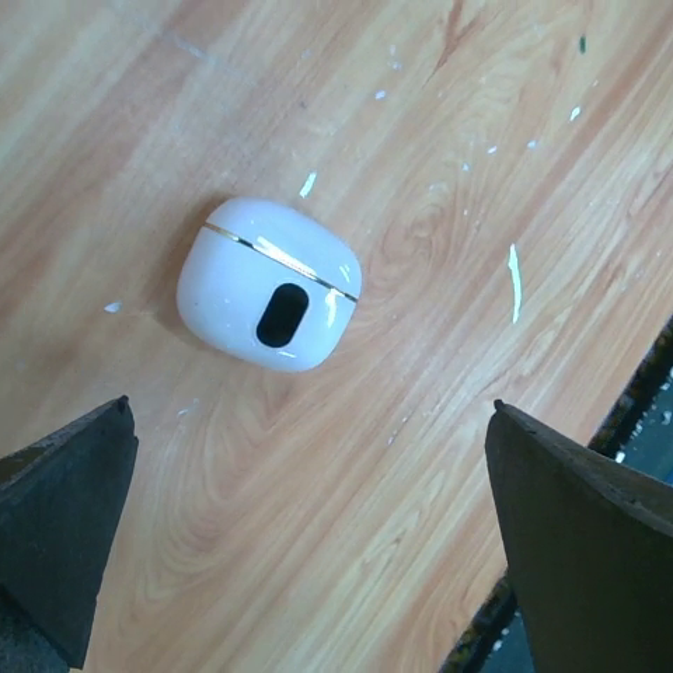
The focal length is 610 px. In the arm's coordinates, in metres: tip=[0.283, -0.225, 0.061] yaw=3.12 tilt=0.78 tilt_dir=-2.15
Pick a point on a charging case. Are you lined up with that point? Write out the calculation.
Charging case: pixel (269, 281)
Where the gripper would land, going straight down: (235, 360)
Offset right in the image ≈ 0.000 m
Offset up in the image ≈ 0.029 m
Image right, in the arm's axes = (cos(yaw), sin(yaw)) = (cos(3.12), sin(3.12)) = (-1.000, 0.022)
Image up, in the arm's axes = (-sin(yaw), cos(yaw)) = (-0.022, -1.000)
Move = offset right · image right + offset up · image up = 0.000 · (-1.000, 0.022) + 0.029 · (-0.022, -1.000) = (-0.001, -0.029) m
Target = tip + move = (0.283, -0.225) + (-0.001, -0.029) = (0.282, -0.254) m
Length of the move = √((-0.001)² + (-0.029)²) = 0.029 m
Lined up (within 0.02 m)? 0.029 ≥ 0.02, so no
